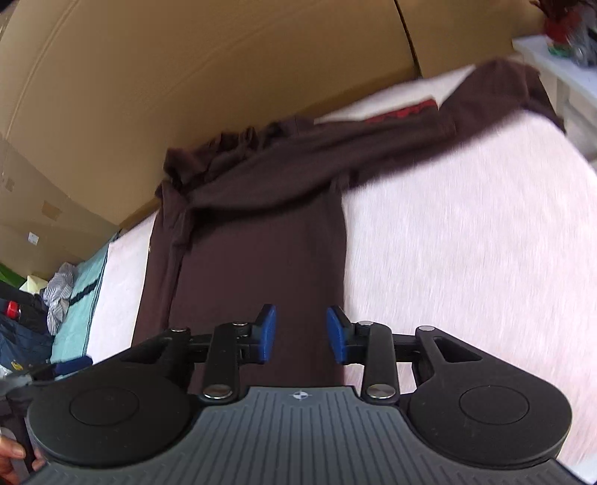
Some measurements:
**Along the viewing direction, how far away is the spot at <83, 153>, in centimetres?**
It's roughly 29.7 centimetres from the lens.

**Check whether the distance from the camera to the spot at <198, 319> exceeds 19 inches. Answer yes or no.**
No

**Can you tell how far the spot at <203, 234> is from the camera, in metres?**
Close to 0.311 metres.

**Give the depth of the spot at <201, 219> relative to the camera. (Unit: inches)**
Depth: 13.0 inches.

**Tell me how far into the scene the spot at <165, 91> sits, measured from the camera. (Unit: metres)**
Roughly 0.283 metres from the viewpoint.

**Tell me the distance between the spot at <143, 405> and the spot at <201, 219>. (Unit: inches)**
12.0 inches

